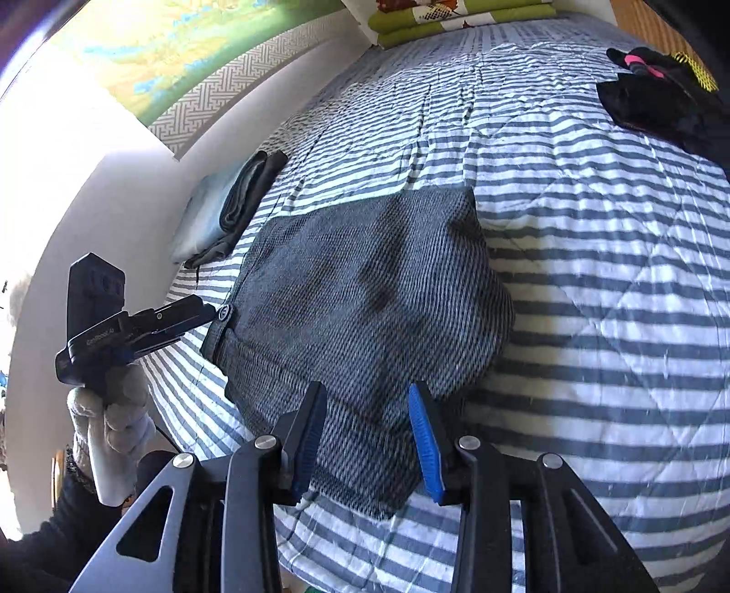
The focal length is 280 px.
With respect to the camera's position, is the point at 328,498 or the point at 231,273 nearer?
the point at 328,498

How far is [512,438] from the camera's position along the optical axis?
131 millimetres

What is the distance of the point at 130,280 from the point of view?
0.54 metres

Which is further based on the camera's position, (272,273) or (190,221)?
(190,221)

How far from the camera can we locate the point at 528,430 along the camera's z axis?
0.13 metres

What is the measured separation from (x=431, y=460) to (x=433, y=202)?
163mm

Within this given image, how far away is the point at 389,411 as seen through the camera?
5.21 inches

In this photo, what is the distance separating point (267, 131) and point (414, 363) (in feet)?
3.39

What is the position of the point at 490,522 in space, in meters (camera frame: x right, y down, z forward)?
(0.028, 0.047, 0.045)

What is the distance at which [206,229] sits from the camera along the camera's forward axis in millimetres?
481

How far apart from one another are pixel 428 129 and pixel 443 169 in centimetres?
11.5

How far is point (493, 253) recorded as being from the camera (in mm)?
190

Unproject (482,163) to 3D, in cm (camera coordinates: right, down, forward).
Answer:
(11.7, -15.2, 23.2)

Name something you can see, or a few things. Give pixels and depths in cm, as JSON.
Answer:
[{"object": "pants", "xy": [365, 283], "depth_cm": 17.7}]

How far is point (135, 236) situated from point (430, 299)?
78.4cm

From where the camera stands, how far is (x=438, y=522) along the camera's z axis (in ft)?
0.42

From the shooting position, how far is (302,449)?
0.08 meters

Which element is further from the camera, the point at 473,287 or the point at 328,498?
the point at 328,498
